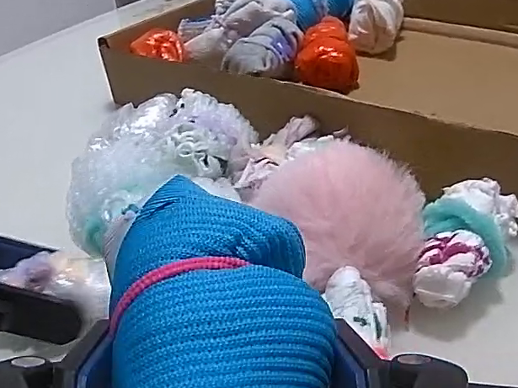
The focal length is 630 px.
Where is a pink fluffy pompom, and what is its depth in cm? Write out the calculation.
Position in the image: (353, 205)
Endpoints: (254, 195), (423, 238)
Apparent size = √((423 - 254)² + (238 - 195)²) = 174 px
Physical size ≈ 6.3 cm
Depth = focal length × physical size / apparent size = 630 × 6.3 / 174 = 22.8 cm
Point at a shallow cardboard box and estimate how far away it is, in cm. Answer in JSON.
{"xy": [499, 84], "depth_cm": 38.0}
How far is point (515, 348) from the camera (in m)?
0.204
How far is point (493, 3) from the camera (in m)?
0.438
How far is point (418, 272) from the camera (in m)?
0.215
